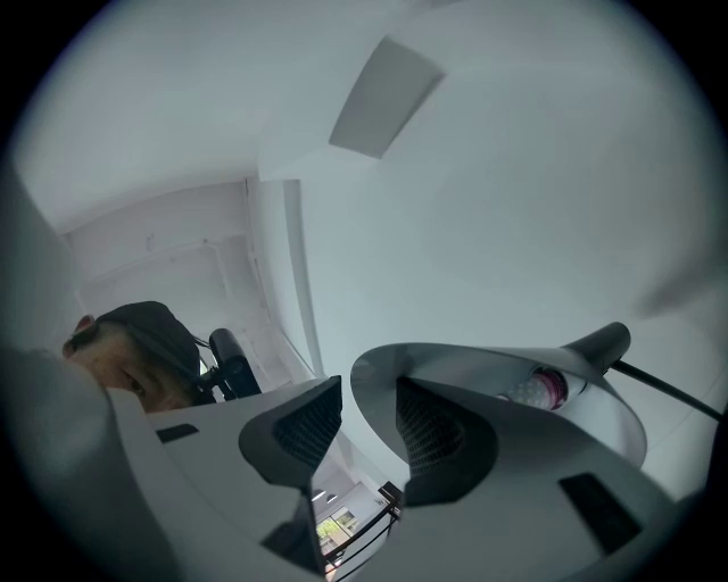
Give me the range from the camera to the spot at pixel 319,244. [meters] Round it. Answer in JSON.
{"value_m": 0.62}
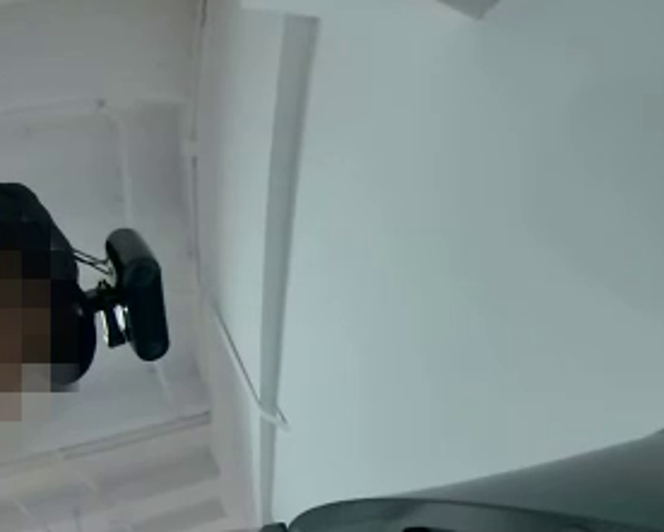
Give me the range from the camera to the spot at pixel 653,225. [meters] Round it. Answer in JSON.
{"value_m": 0.25}
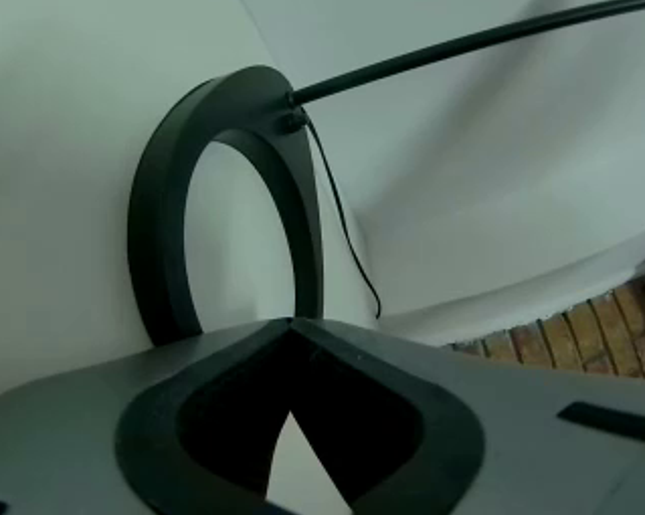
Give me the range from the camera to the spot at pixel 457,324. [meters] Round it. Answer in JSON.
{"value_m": 0.50}
